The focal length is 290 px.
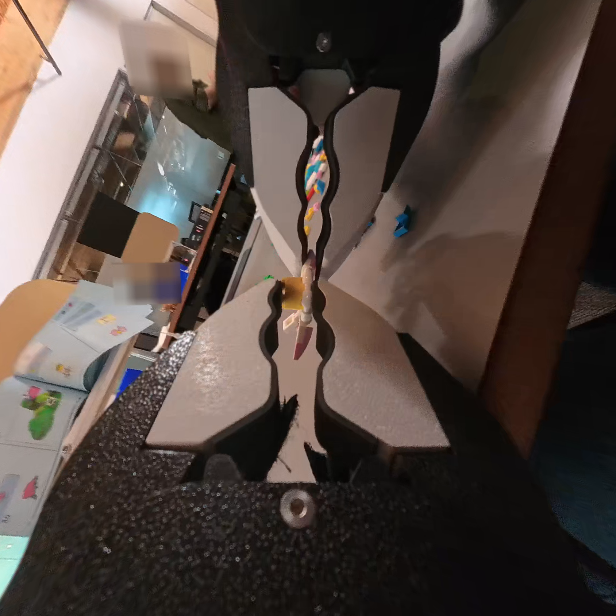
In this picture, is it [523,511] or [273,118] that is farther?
[273,118]

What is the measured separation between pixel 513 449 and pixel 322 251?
10.8cm

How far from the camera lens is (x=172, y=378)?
3.01 inches

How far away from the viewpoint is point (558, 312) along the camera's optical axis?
3.83 inches

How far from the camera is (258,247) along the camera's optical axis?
568 millimetres

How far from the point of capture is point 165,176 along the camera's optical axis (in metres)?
3.65

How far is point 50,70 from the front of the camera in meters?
3.06

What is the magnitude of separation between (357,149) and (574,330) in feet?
0.62

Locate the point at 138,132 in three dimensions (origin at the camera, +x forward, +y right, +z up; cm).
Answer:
(351.6, -213.2, 219.3)

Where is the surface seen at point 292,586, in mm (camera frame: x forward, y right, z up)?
(42, -2, -39)

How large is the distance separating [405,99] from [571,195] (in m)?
0.07

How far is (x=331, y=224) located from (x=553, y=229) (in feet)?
0.27

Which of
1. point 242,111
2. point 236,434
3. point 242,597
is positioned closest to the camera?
point 242,597

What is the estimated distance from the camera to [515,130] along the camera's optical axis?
11.6 centimetres

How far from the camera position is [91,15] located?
10.368 feet

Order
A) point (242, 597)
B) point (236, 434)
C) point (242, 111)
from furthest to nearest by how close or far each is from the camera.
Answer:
point (242, 111), point (236, 434), point (242, 597)

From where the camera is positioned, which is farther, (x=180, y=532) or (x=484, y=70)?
(x=484, y=70)

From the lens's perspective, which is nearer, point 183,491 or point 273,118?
point 183,491

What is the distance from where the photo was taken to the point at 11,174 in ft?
9.84

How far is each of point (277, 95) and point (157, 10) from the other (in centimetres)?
526.3

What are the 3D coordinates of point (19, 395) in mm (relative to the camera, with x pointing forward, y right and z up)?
(419, -433, -130)

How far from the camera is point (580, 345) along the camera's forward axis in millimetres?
190

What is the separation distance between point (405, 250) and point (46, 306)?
0.62 metres
